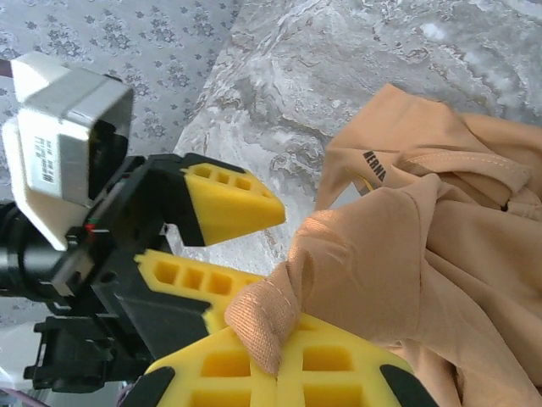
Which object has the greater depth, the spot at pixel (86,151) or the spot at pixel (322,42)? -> the spot at pixel (322,42)
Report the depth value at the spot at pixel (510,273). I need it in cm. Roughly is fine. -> 17 cm
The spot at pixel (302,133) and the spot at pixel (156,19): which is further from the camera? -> the spot at pixel (156,19)
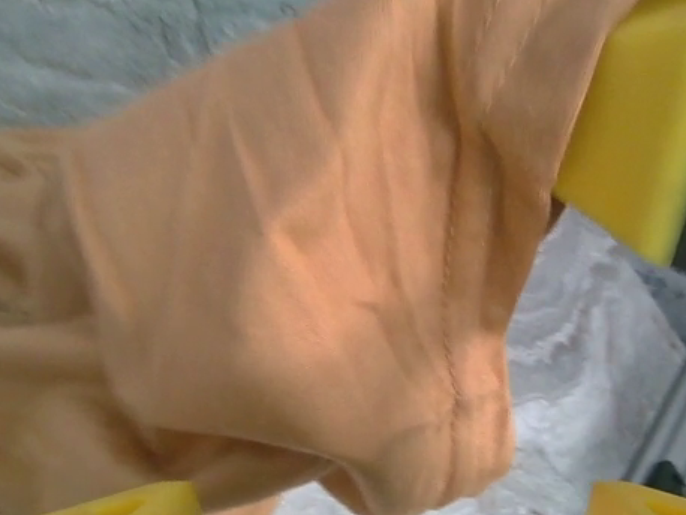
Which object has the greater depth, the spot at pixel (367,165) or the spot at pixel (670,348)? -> the spot at pixel (670,348)
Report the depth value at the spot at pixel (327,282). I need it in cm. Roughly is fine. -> 9 cm
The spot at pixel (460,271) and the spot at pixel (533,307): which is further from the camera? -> the spot at pixel (533,307)
